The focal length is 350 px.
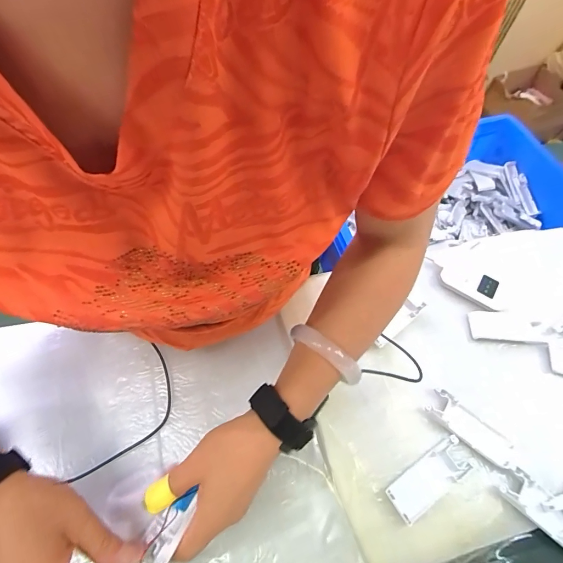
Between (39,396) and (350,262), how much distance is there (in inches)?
15.61

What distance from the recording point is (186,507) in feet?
0.965

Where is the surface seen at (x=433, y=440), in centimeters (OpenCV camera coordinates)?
(18.0, 18.8, 41.5)

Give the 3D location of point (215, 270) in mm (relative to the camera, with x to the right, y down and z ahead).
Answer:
(-44, -7, 233)

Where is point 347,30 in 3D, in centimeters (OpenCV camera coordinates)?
(2.6, -9.9, 13.8)

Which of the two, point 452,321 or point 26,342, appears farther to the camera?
point 452,321

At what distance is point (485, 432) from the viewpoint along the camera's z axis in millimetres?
421

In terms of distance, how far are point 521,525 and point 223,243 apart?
1.462ft

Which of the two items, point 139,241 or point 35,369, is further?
point 35,369

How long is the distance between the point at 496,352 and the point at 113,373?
508 mm

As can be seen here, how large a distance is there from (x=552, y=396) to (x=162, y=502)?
0.479 m

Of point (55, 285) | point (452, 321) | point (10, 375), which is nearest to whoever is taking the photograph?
point (55, 285)

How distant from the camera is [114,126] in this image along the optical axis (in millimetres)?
168

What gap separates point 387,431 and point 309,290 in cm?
20.2

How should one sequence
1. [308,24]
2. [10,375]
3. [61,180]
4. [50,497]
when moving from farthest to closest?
[10,375]
[50,497]
[61,180]
[308,24]

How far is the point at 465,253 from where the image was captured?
1.808ft

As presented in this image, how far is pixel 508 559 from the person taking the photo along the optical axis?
37.6cm

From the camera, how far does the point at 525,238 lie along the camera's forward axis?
581mm

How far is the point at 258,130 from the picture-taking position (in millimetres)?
167

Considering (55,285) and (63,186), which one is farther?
(55,285)

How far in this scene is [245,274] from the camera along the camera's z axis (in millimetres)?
234

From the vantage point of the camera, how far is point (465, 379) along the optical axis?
17.87 inches

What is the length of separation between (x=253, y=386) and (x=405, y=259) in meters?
0.246
